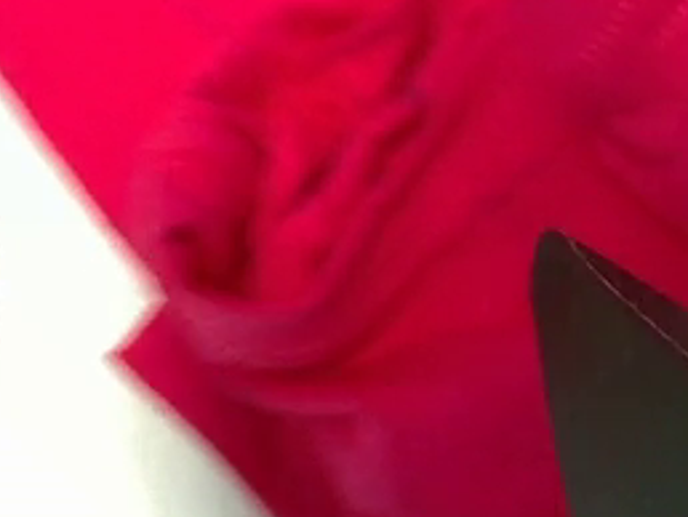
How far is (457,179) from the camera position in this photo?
0.656ft

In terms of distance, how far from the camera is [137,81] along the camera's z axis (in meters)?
0.253

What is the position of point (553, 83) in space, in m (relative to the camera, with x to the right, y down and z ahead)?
(0.037, -0.031, 0.186)

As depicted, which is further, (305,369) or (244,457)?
(244,457)

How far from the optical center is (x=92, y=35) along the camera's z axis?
0.259 m

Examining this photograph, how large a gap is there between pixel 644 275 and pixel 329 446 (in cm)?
6.7

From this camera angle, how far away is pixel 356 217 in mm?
202

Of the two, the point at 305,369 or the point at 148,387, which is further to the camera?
the point at 148,387

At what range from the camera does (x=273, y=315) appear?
200mm

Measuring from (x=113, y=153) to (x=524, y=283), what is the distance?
11.3cm

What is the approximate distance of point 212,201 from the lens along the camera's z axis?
20.9 cm

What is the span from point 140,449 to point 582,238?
12.5cm

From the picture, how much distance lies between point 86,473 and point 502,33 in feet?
0.500

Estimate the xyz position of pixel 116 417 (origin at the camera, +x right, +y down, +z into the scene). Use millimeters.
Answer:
(-57, 39, 263)

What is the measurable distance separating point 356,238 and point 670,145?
0.196 ft

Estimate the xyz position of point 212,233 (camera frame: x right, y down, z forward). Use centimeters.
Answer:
(-2.6, -0.5, 20.8)

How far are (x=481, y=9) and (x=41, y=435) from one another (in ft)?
0.515

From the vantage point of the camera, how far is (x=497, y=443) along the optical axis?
19.4cm

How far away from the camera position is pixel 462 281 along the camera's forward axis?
0.653 ft

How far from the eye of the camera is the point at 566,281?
138 mm
